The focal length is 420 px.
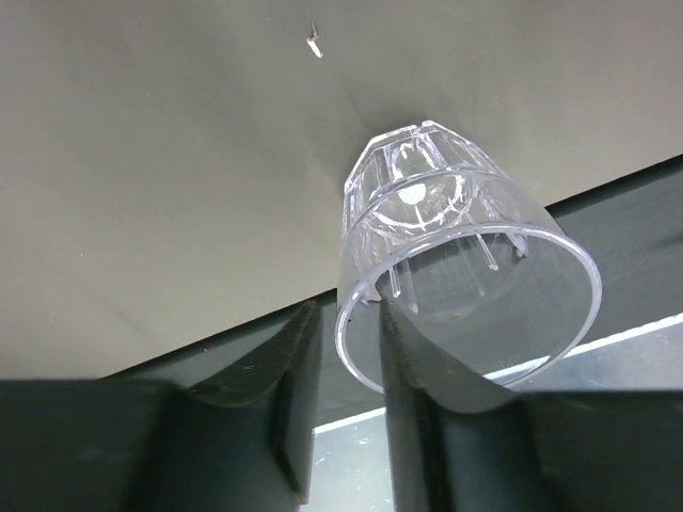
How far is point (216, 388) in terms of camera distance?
0.073 meters

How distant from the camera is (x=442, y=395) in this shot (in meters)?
0.068

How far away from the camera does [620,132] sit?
188 mm

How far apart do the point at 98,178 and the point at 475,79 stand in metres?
0.169

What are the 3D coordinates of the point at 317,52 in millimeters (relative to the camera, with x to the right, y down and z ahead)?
(-11, -78, 158)

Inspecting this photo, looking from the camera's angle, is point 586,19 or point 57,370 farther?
point 57,370

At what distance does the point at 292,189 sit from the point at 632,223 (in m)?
0.180

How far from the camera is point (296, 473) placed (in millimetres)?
88

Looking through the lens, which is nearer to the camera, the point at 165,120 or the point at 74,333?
the point at 165,120

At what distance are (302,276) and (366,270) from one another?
0.387ft

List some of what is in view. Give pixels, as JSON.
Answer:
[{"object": "glass", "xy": [448, 245]}]

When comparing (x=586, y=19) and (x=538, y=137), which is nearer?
(x=586, y=19)

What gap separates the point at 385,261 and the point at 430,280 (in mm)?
96

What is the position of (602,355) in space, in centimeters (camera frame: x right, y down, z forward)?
(18.1, 7.0, 29.3)

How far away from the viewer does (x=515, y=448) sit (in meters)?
0.034

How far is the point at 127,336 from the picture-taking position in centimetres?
25.5

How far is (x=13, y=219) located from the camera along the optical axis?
19.6 centimetres

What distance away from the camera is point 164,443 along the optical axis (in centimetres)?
3.6
